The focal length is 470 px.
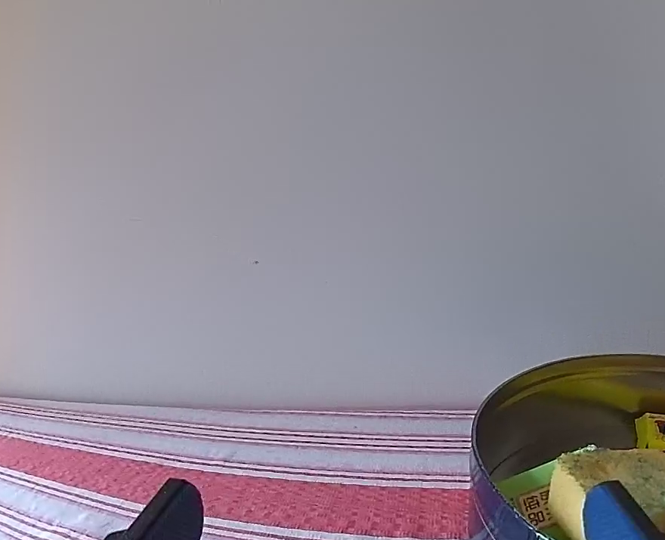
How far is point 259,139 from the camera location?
1.314 feet

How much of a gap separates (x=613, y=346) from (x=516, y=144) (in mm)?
202

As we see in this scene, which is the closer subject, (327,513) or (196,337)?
(327,513)

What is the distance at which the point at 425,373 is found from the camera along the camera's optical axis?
407mm

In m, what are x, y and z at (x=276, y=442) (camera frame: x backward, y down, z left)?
(-0.372, 0.143, 0.050)

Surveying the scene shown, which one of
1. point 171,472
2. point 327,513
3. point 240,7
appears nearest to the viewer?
point 327,513

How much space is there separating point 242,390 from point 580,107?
1.342 ft

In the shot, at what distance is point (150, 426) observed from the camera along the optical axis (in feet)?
1.361

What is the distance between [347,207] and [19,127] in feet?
1.374

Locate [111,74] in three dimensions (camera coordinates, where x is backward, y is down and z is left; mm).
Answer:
(-418, -209, 232)

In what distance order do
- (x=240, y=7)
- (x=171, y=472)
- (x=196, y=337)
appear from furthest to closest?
(x=196, y=337), (x=240, y=7), (x=171, y=472)

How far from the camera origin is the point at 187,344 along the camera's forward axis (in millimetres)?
452

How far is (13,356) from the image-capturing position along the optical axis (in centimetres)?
51.6

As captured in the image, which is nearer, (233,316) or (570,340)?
(570,340)

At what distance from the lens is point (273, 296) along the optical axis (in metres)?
0.424

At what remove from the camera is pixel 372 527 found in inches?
9.94

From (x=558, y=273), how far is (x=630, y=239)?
0.076m

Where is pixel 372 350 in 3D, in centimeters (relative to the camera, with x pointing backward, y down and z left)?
(-41.3, 7.2, -3.6)

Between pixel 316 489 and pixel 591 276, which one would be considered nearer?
pixel 316 489

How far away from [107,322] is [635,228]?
1.743ft

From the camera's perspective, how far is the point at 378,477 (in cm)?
30.7

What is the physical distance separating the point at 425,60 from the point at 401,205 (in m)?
0.127

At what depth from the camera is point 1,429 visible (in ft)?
1.369
